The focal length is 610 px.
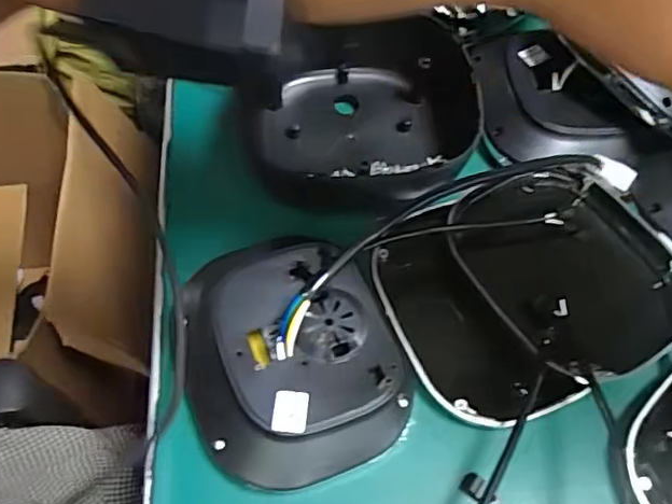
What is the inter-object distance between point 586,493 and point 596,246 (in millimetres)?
150

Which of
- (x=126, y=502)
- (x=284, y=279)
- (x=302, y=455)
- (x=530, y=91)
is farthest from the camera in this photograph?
(x=126, y=502)

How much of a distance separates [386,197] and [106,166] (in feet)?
1.960

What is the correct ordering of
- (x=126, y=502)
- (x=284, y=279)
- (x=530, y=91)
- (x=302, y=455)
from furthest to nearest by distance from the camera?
(x=126, y=502), (x=530, y=91), (x=284, y=279), (x=302, y=455)

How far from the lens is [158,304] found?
0.360 meters

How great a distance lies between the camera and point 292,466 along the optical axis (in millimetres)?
301

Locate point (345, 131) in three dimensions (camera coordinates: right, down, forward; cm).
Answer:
(0.7, -8.7, 44.4)

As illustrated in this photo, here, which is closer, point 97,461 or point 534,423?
point 534,423

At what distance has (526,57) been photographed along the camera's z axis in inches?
17.36

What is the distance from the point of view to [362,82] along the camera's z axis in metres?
0.452

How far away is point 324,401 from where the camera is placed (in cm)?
30.6

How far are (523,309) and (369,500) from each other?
0.146 metres

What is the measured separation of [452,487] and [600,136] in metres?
0.251

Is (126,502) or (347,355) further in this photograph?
(126,502)

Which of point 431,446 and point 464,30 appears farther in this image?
point 464,30

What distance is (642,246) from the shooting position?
0.383 metres

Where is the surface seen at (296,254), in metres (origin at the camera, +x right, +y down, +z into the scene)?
(-0.023, 0.002, 0.350)

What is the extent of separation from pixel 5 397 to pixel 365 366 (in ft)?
1.093

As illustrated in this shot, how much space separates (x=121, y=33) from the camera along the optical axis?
188 mm

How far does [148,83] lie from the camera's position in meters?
0.992

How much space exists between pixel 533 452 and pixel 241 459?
155 millimetres

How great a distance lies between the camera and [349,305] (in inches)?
13.18

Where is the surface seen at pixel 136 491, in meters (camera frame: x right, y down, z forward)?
(-0.165, 0.198, 0.502)
